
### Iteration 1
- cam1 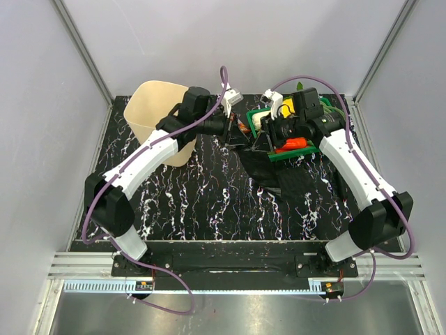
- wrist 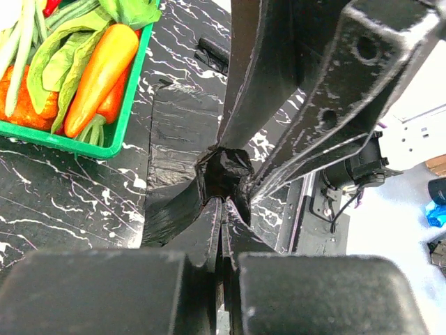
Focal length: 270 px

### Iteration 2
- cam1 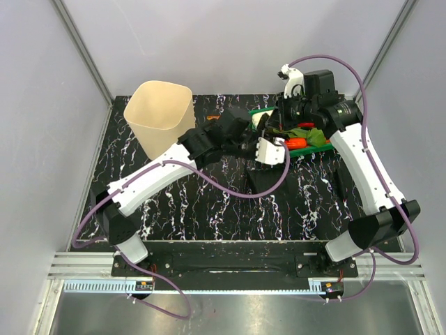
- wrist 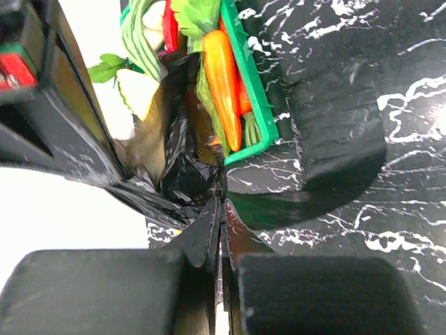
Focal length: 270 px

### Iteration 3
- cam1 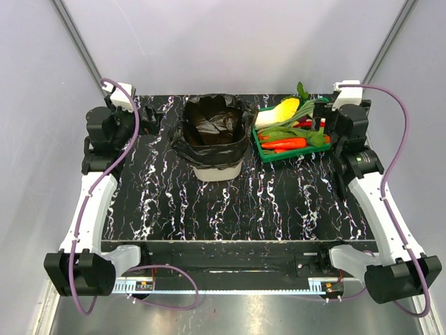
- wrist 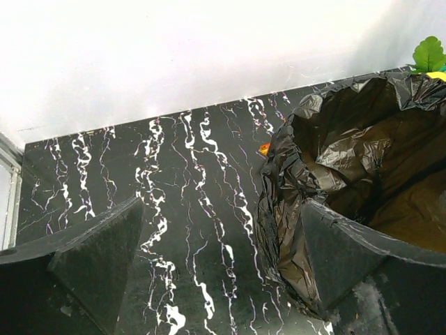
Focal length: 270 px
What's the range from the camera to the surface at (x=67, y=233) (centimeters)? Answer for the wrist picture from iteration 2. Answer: 54.0 cm from the camera.
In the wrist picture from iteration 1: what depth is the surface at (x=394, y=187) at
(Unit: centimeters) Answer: 67.7 cm from the camera.
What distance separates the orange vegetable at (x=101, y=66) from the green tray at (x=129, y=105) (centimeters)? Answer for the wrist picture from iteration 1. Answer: I'd say 5.7 cm.
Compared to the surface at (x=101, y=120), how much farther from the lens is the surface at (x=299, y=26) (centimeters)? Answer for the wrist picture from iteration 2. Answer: About 26.3 cm.
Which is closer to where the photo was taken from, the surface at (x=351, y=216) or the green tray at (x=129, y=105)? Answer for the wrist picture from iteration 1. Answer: The closer one is the green tray at (x=129, y=105).
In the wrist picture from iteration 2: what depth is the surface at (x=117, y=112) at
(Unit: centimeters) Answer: Depth: 64.3 cm.
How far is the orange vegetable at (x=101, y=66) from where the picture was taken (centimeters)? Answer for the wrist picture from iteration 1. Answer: The orange vegetable at (x=101, y=66) sits about 34.3 cm away.
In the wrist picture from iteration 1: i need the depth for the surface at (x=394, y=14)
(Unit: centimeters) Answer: 7.2 cm, roughly.
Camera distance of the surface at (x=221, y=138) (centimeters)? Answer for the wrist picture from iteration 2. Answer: Roughly 40.8 cm.
